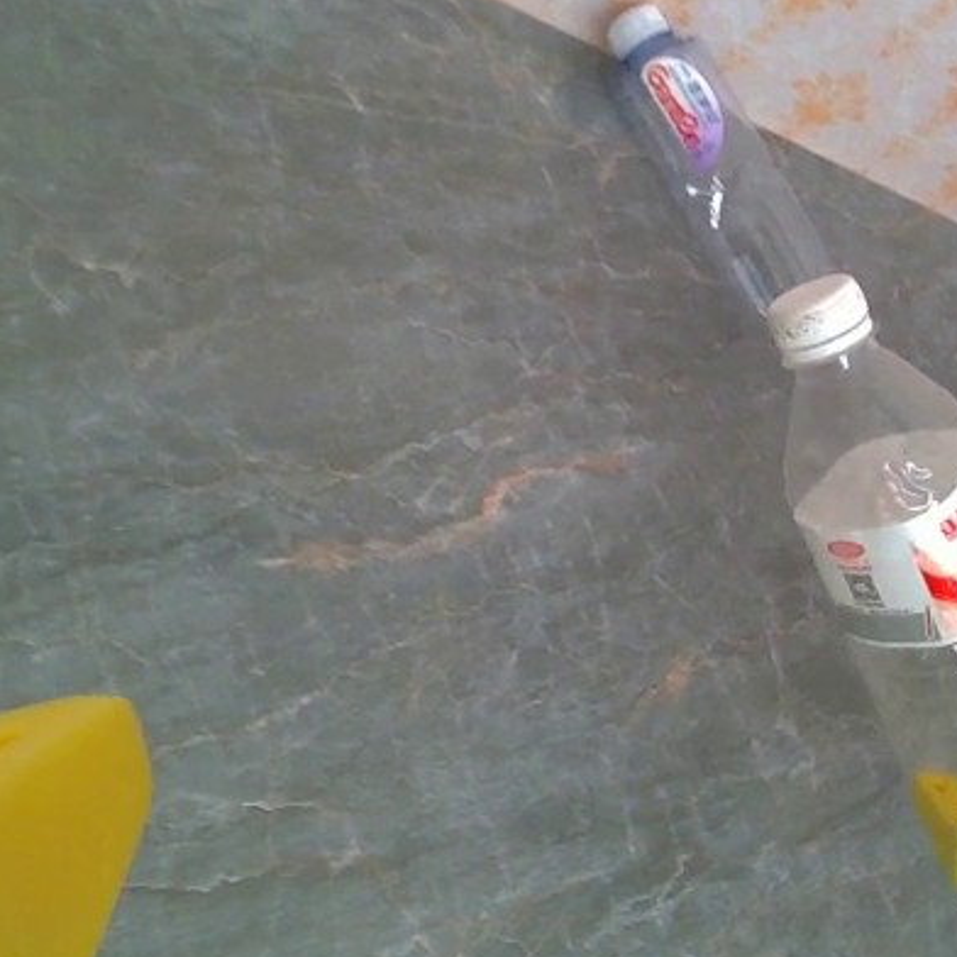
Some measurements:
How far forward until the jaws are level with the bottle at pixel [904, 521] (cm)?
approximately 18.4 cm
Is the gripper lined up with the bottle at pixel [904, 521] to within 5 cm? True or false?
false
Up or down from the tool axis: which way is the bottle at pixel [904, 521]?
down
